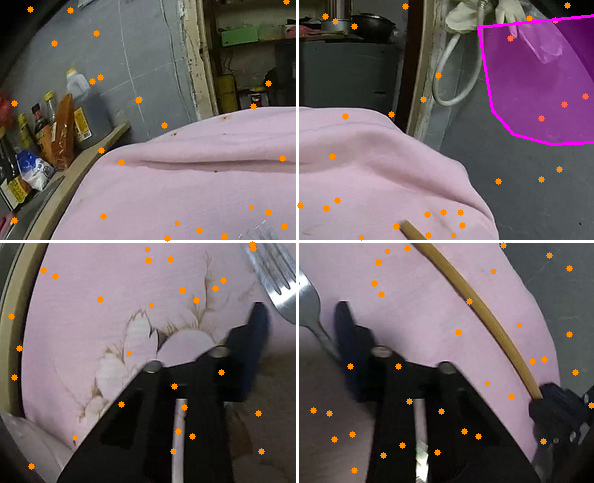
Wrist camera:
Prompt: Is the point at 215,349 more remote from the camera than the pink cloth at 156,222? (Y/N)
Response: N

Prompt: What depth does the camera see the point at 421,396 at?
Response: 62 millimetres

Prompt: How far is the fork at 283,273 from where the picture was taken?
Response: 132 millimetres

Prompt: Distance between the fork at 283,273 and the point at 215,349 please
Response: 63 millimetres

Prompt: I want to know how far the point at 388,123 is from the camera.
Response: 255 millimetres

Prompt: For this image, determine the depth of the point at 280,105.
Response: 1202 millimetres

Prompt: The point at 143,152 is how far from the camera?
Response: 200 millimetres

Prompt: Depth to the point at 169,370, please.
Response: 70 millimetres

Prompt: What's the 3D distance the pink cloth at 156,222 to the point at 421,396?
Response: 201 millimetres

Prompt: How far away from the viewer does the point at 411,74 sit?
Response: 551 millimetres

